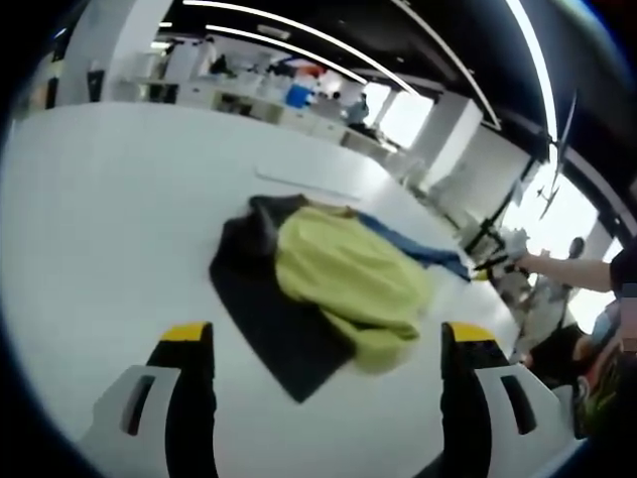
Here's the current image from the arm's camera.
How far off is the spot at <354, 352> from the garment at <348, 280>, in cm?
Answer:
9.2 centimeters
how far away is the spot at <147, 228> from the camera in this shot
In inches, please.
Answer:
8.4 inches
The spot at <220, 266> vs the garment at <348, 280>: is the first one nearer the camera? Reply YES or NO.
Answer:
YES
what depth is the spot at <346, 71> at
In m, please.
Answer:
4.824 meters
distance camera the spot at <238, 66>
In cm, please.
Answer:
407.5 centimeters
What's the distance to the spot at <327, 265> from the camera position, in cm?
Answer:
28.0 centimeters
